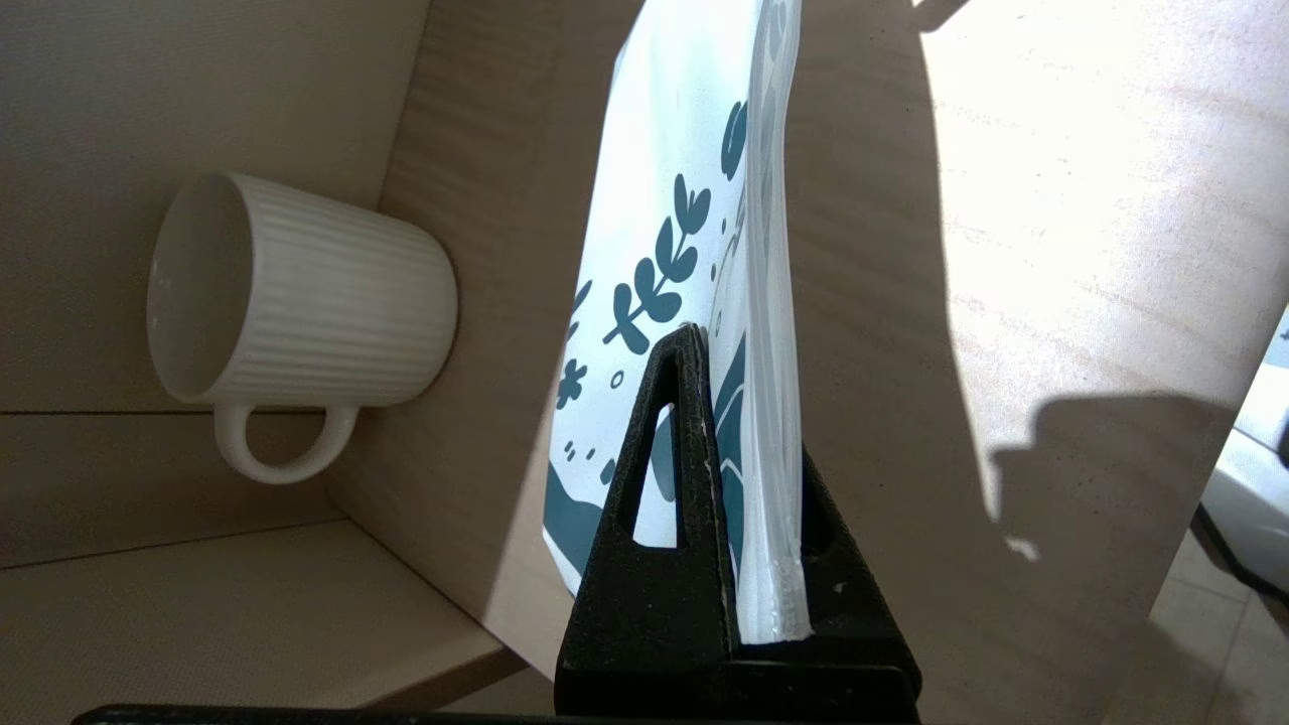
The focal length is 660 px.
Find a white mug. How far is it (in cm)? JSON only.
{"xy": [302, 303], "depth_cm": 25.1}
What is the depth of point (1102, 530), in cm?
17.0
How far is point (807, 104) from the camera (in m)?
0.22
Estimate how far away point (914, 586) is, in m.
0.19
